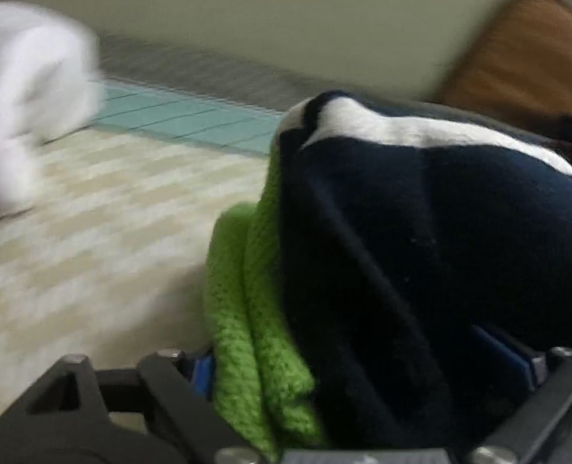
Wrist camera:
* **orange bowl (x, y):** not in this picture
* **bed pixel:** [63, 236]
